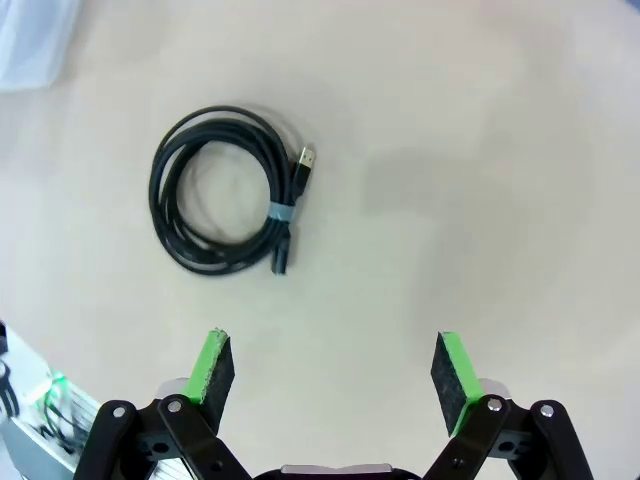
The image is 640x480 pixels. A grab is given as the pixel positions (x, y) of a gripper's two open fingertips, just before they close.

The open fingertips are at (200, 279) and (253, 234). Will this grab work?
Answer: No

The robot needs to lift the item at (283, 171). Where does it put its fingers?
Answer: [[217, 94], [223, 159]]

